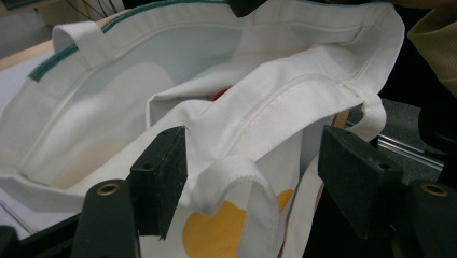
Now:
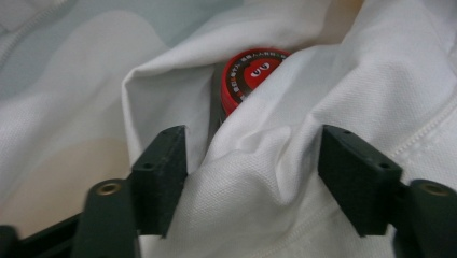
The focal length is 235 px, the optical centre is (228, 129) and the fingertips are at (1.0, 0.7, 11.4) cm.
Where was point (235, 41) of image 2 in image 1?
[218, 82]
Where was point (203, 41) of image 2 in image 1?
[198, 80]
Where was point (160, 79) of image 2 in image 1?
[169, 103]
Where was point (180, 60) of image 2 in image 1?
[183, 91]
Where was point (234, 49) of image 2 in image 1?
[218, 87]
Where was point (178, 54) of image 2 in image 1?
[182, 87]
